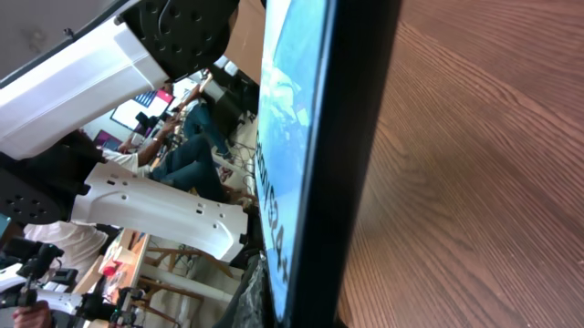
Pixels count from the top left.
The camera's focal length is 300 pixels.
Q1. what's the gap in depth from the spot at pixel [560, 72] to the spot at pixel [244, 156]
Roughly is fine. Write numbers in words.
A1. Two hundred eighty-three centimetres.

Q2. camera to the spot at pixel [362, 216] distance pls
Roughly is fine. Write numbers in words.
A2. Forty-eight centimetres.

Q3. How much more distant from the viewpoint is the spot at pixel [234, 49] than the spot at pixel [46, 186]? Roughly is fine. Write numbers in words.
A3. Fifty centimetres.

Q4. Say whether the spot at pixel [519, 213] sits closer to the lens than the spot at pixel [396, 221] does.
A4. Yep.

